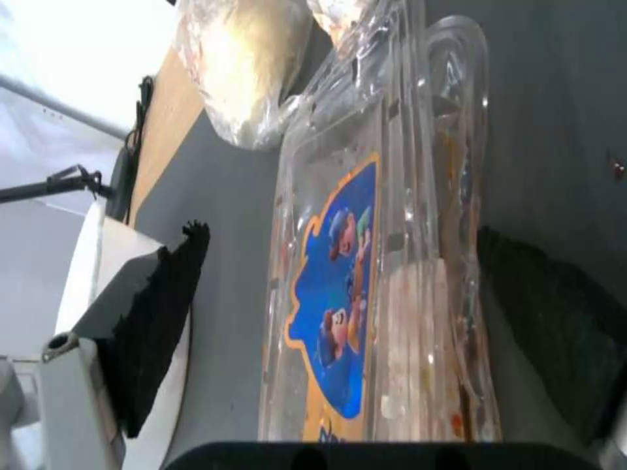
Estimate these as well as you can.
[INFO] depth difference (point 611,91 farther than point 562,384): 23 millimetres
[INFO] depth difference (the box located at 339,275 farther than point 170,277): 25 millimetres
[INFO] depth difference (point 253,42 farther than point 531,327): 119 millimetres
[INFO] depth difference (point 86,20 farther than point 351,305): 504 millimetres
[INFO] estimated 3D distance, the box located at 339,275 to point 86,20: 751 millimetres
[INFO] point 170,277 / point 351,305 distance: 61 millimetres
